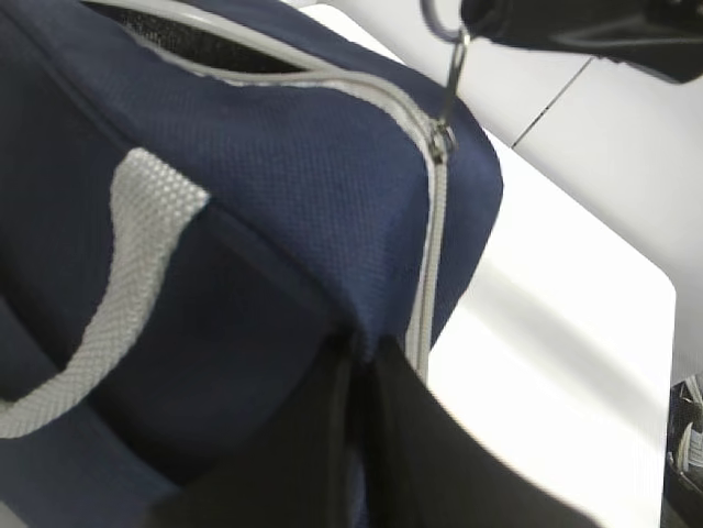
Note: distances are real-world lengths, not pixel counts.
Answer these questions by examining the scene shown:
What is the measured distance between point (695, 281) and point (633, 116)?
21.3cm

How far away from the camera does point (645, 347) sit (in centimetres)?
53.7

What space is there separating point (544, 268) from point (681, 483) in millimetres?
584

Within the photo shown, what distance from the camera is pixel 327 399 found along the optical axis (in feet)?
0.29

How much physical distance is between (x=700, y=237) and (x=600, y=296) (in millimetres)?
170

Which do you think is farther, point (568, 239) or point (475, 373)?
point (568, 239)

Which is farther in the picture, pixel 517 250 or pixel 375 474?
pixel 517 250

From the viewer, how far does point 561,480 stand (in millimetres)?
382

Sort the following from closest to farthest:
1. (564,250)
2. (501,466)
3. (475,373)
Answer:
(501,466), (475,373), (564,250)

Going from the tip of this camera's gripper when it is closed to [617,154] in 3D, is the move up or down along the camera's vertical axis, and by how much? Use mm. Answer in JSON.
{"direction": "up", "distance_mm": 137}

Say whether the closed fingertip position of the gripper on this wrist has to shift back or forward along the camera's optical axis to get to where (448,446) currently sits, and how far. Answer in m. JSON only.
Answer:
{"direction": "back", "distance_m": 0.046}

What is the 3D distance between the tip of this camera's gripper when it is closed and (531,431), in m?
0.32

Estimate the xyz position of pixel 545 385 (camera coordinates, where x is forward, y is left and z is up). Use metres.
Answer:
(0.434, -0.155, -0.111)

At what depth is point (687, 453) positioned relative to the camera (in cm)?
83.9

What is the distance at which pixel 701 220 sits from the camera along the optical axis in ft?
2.02

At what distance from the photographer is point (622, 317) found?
1.813ft

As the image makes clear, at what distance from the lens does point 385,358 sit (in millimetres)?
104

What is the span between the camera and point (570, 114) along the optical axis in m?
0.64

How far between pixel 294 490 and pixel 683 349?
0.76m

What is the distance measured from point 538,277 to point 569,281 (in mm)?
44

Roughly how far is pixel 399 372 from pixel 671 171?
629 millimetres

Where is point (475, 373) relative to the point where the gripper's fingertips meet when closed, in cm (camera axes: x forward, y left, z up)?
(28.4, -9.0, -6.3)

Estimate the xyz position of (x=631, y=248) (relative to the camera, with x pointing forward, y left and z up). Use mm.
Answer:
(661, -339, -3)

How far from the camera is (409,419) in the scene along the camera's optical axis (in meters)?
0.08

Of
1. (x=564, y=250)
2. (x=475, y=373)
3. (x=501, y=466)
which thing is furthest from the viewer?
(x=564, y=250)

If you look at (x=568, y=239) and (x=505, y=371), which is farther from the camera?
(x=568, y=239)

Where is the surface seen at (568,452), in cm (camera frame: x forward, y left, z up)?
(40.2, -16.0, -15.2)
